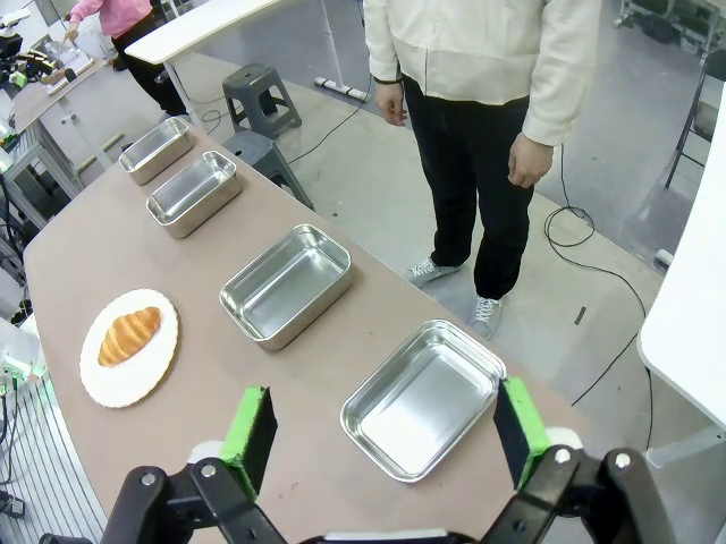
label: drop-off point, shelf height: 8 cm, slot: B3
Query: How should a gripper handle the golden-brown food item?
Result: Grip it gently so that it doesn't get crushed.
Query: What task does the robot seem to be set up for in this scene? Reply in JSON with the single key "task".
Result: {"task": "picking up and arranging items on a table"}
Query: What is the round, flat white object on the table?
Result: A plate
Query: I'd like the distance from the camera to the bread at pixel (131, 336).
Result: 59.2 centimetres.
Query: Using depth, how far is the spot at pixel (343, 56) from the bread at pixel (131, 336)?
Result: 288.7 centimetres.
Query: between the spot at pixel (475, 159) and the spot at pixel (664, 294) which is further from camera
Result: The spot at pixel (475, 159).
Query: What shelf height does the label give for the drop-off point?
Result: The label gives a shelf height of 8 cm.
